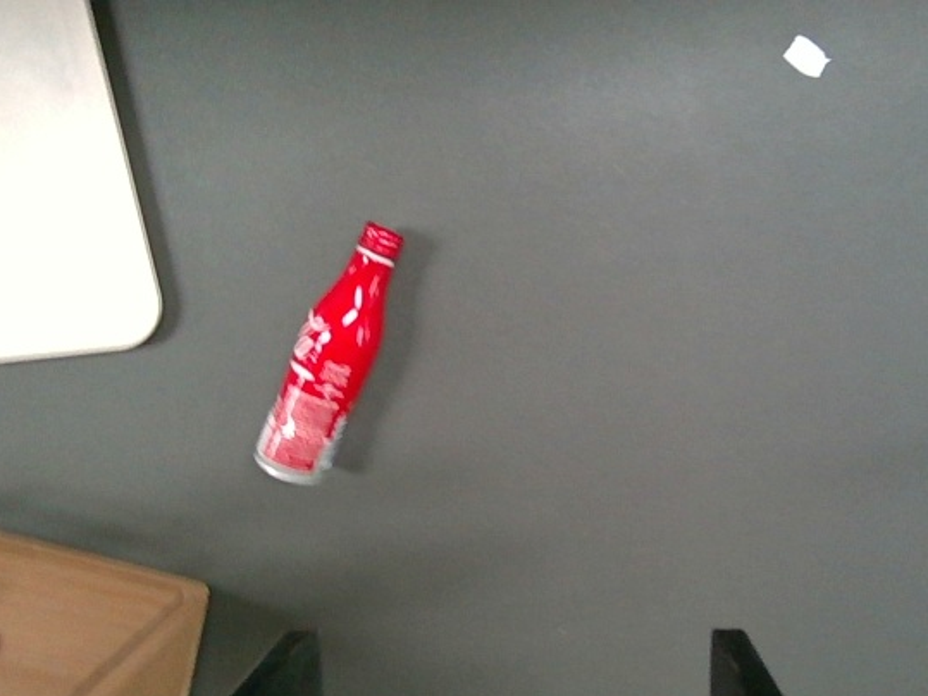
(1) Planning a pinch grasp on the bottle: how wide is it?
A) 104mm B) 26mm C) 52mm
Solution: C)
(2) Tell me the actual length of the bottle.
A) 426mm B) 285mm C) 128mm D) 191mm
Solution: D)
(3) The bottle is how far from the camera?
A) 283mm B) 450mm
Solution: B)
